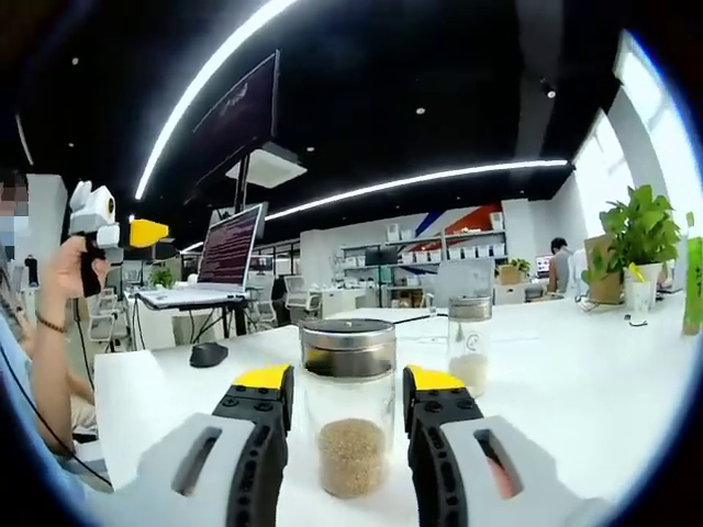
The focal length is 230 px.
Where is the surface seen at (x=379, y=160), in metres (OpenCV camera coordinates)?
(0.496, -1.663, 3.491)

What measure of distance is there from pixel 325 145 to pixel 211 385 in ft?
10.92

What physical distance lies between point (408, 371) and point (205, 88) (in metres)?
2.81

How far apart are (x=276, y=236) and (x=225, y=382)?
5.79 metres

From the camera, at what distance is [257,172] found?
3.06 m

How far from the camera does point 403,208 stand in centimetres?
545.3

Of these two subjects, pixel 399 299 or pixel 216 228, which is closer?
pixel 216 228

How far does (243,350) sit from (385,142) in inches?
128.37

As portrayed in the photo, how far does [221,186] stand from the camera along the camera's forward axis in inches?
143.02

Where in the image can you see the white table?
(571, 383)

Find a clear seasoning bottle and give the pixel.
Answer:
(349, 439)

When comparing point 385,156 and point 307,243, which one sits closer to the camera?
point 385,156

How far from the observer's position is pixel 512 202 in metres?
4.03

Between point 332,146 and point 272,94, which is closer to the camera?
point 272,94

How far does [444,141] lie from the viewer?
2840 mm

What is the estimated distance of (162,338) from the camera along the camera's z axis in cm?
131.1

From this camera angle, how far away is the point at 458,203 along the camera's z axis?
4.86 m

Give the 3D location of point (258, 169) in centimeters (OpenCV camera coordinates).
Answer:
(-130.2, -135.2, 298.0)

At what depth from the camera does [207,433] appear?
48 millimetres
